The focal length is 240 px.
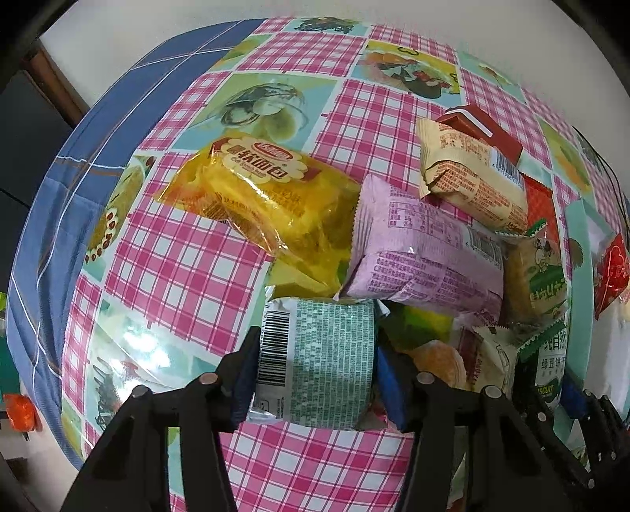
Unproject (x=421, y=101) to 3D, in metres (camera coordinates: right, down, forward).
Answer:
(0.098, -0.155, 0.166)

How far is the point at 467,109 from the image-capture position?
0.439ft

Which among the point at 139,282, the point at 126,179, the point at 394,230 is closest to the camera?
the point at 394,230

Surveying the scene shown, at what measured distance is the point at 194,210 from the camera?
11.6cm

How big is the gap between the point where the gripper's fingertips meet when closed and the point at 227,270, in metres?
0.061

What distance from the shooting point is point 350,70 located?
0.176 metres

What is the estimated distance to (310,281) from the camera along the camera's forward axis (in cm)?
13.2

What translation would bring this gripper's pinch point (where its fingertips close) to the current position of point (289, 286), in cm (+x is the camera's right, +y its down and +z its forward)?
(-1.3, -2.6, 0.1)

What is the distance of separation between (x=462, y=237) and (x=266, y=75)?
0.752 ft

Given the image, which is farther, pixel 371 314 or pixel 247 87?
pixel 247 87

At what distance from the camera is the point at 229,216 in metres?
0.114

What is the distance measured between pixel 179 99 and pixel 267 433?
30.7 cm

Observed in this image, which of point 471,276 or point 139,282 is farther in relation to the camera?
point 139,282

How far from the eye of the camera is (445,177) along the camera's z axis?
0.373 feet

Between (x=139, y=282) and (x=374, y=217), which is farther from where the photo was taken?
(x=139, y=282)

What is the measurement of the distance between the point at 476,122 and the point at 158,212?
0.253 meters

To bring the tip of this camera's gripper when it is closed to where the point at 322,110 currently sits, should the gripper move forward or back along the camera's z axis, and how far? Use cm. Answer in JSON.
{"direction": "forward", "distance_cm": 3.3}

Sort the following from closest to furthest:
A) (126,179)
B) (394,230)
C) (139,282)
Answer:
(394,230) → (139,282) → (126,179)

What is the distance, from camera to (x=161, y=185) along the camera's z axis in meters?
0.153

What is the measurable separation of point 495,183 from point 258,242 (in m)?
0.143

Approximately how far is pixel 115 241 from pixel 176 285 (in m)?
0.079

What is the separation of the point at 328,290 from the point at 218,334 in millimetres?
66

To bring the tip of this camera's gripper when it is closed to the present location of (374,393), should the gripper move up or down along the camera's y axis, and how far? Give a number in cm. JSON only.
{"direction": "down", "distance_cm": 1.8}

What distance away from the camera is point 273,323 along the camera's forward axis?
0.335 ft

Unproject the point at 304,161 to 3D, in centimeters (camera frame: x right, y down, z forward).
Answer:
(-0.5, -5.1, 10.6)

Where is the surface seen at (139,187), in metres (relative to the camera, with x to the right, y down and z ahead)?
(-0.145, -0.069, 0.154)

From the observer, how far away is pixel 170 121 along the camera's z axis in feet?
0.567
